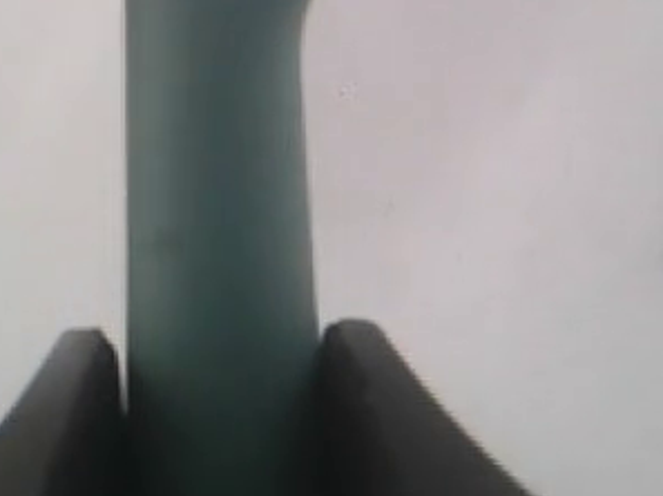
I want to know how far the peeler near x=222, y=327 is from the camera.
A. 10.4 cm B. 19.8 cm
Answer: A.
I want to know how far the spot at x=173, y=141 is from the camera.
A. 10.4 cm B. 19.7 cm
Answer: A.
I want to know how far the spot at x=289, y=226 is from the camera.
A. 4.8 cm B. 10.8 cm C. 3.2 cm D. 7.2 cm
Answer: B.
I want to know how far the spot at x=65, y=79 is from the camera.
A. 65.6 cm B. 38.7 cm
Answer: B.
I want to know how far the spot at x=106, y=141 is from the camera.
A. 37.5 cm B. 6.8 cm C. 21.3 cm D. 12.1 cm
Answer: A.
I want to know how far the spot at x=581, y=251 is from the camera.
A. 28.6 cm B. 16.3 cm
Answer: A.
